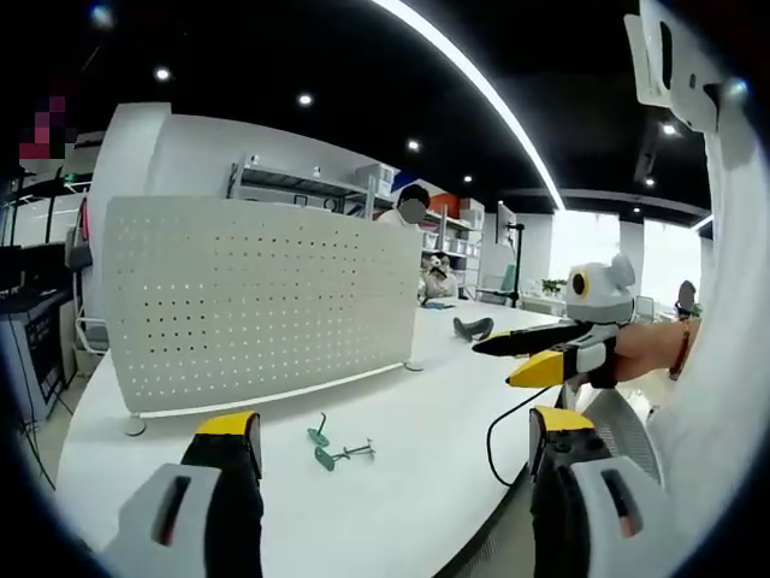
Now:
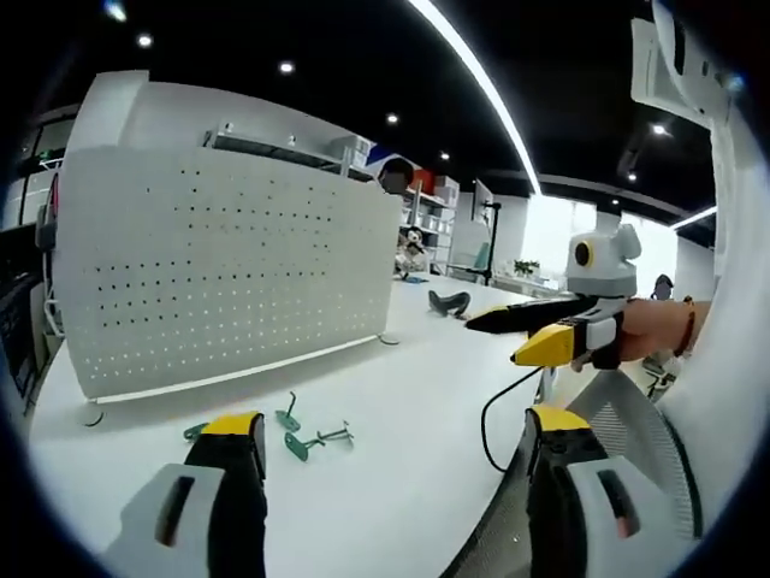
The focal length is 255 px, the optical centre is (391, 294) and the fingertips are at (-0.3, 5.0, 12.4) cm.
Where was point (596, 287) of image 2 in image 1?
[591, 314]
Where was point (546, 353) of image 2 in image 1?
[538, 376]
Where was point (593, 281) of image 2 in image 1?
[589, 308]
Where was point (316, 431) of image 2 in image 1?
[343, 447]
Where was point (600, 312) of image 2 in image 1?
[592, 338]
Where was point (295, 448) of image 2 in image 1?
[324, 460]
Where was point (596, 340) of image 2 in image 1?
[585, 364]
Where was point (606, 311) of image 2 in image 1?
[598, 337]
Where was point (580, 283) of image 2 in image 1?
[577, 310]
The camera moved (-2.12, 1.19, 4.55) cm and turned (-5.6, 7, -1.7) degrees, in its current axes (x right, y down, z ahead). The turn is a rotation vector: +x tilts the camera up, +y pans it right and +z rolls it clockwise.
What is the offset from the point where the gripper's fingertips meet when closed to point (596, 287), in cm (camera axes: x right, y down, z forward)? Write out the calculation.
Match in image 1: (591, 314)
Lens distortion: too large to triangulate
Depth ≈ 22.0 cm
Right of the camera ≈ 23.3 cm
Down from the camera ≈ -0.9 cm
Offset = (right, down, depth) − fingertips = (23.3, -0.9, 22.0) − (-0.3, 5.0, 12.4) = (23.6, -5.9, 9.6) cm
Between the fingers? no
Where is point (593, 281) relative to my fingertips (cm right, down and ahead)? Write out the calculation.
Match in image 1: (589, 308)
Lens distortion: too large to triangulate
Depth ≈ 22.4 cm
Right of the camera ≈ 23.2 cm
Down from the camera ≈ -1.6 cm
Offset = (right, down, depth) − fingertips = (23.2, -1.6, 22.4) − (-0.3, 5.0, 12.4) = (23.5, -6.6, 10.0) cm
Between the fingers? no
